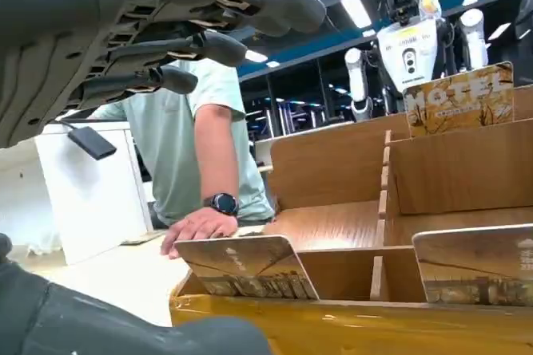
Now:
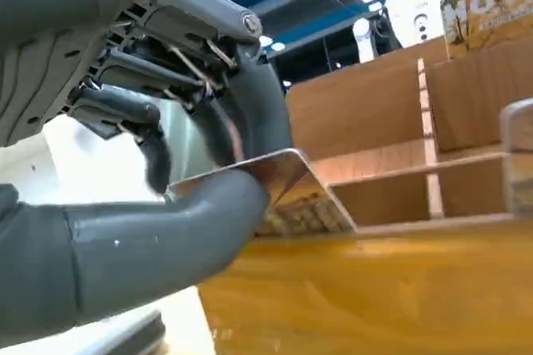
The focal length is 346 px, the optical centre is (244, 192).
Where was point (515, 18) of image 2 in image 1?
[464, 111]
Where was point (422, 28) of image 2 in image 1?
[410, 61]
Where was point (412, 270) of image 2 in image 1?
[351, 338]
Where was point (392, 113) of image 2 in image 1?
[363, 174]
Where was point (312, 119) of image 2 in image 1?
[293, 172]
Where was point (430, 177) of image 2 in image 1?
[376, 258]
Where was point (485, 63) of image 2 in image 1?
[439, 145]
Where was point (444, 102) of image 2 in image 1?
[405, 171]
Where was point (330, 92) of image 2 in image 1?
[310, 150]
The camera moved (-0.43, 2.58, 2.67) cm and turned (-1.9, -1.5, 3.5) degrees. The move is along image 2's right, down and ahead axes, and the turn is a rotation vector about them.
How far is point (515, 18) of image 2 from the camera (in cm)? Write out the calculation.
In image 1: (464, 111)
Lens distortion: small
Corrected for the turn = (464, 111) rotated by (1.9, 1.5, -3.5) degrees = (473, 83)
Disparity in y = 83 - 18 = 65 px
Pixels from centre = 83 - 192 = -109 px
Depth = (focal length * move down - pixels from centre * move ahead) / disparity = (346 * 2.58 - (-109) * 2.67) / 65 = (892.68 - (-291.03)) / 65 = 1183.71 / 65 = 18.2 cm
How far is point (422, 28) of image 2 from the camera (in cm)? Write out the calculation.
In image 1: (410, 61)
Lens distortion: small
Corrected for the turn = (410, 61) rotated by (1.9, 1.5, -3.5) degrees = (415, 35)
Disparity in x = 415 - 422 = -7 px, too small to triangulate
Depth: about 158.7 cm
